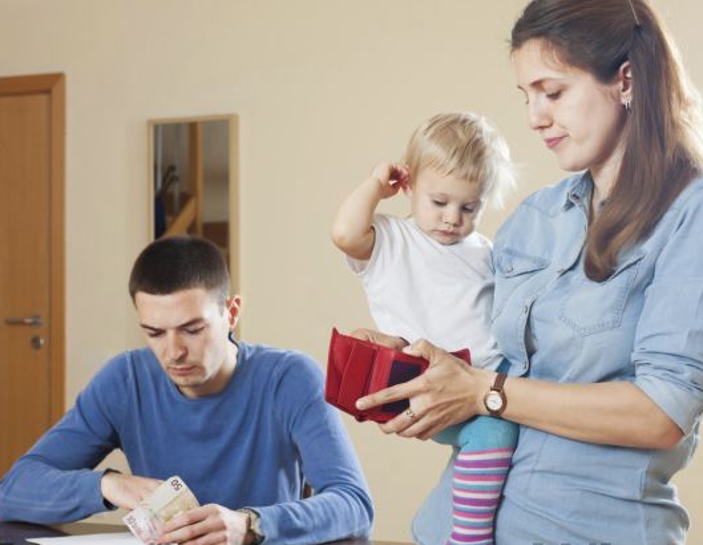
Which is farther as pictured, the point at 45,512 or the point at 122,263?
the point at 122,263

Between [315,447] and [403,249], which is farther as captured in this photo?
[315,447]

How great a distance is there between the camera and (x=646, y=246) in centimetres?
133

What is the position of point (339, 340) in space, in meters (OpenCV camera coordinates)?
(-0.02, 0.09, 1.57)

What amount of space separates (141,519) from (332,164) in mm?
3034

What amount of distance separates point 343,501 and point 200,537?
320 millimetres

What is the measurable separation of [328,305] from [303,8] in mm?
1268

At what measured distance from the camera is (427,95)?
4.76 m

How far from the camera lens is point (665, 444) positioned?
1.30 m

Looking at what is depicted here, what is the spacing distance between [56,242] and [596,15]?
171 inches

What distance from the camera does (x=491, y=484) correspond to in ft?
4.63

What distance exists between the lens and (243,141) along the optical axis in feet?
16.6

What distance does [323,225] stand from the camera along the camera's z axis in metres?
4.89

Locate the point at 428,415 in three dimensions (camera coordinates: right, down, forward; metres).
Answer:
(0.10, 0.18, 1.43)

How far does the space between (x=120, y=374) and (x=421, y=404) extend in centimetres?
123

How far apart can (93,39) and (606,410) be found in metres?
4.47

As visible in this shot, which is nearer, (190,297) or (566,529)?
(566,529)

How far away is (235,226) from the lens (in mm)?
5029

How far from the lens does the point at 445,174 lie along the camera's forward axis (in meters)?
2.03

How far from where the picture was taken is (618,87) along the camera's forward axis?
1.38m

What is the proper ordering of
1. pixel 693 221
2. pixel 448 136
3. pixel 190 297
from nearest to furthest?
pixel 693 221
pixel 448 136
pixel 190 297

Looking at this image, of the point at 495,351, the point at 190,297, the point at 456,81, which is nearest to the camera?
the point at 495,351

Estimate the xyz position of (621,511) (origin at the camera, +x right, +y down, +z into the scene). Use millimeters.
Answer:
(307, 271, 1320)
